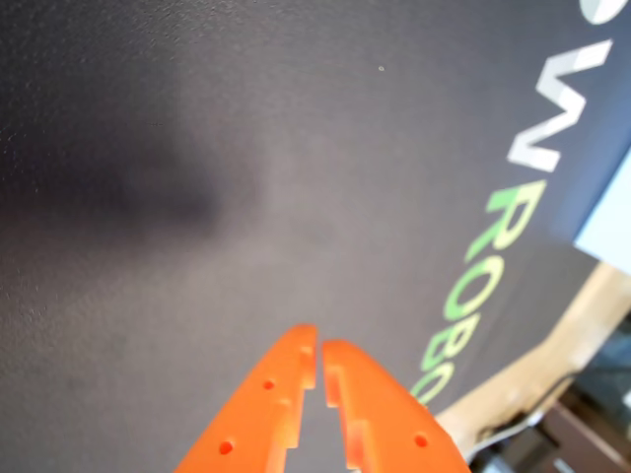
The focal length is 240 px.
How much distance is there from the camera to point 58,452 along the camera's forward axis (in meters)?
0.21

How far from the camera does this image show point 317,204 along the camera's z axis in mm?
229

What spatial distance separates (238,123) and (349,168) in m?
0.11

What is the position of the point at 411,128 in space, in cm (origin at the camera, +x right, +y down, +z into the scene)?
(10.3, -10.7, 24.2)

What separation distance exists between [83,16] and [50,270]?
15.0cm

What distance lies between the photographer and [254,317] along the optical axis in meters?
0.25

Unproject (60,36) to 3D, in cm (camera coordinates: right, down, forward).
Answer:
(-12.6, -10.1, 11.8)

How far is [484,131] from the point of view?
29.3 centimetres

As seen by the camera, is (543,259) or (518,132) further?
(543,259)

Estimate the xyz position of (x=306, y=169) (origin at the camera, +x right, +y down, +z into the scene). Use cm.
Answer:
(-0.2, -5.7, 20.9)

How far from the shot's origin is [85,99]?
0.433ft

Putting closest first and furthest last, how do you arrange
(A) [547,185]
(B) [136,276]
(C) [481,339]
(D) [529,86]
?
(B) [136,276] < (D) [529,86] < (A) [547,185] < (C) [481,339]

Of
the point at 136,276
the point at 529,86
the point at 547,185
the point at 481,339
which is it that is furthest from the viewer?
the point at 481,339

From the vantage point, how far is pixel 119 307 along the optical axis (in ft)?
0.61

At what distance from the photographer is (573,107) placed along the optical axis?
14.06 inches

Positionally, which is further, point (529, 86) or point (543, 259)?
point (543, 259)

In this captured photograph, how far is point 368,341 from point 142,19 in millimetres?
409

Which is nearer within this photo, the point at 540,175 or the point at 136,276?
the point at 136,276

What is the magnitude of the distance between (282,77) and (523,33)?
288 millimetres

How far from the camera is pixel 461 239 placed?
1.213 feet

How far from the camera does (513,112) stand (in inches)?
11.93

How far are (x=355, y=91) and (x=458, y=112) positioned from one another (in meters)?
0.14

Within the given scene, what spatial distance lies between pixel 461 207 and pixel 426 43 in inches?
8.26
